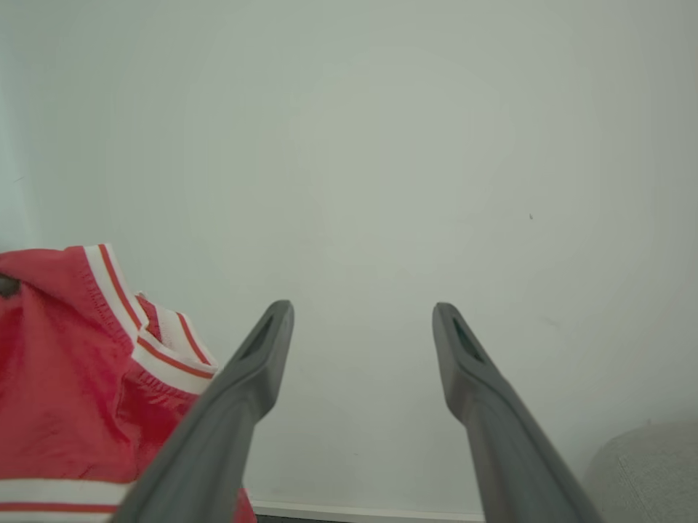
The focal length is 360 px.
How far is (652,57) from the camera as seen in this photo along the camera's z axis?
0.43 metres

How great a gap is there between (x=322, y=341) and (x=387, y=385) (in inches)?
5.58

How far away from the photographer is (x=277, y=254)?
0.65 meters

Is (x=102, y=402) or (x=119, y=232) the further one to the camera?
(x=119, y=232)

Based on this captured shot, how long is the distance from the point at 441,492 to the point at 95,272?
671 millimetres

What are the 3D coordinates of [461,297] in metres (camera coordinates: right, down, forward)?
(0.179, 0.057, 0.556)

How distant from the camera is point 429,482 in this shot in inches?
24.59

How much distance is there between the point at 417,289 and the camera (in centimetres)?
57.5

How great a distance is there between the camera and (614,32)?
17.44 inches

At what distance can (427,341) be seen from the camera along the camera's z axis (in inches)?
22.97

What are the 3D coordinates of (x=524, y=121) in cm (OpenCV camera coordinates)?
(24.4, -19.5, 49.3)

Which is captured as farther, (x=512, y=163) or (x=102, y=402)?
(x=512, y=163)

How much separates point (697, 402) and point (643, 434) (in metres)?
0.20

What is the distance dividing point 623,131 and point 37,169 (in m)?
1.09

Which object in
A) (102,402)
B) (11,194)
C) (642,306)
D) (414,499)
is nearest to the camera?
(102,402)

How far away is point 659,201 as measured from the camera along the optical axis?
45.3 cm

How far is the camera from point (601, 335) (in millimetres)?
499

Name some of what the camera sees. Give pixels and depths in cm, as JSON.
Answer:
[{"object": "held garment", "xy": [49, 362], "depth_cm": 18.4}]
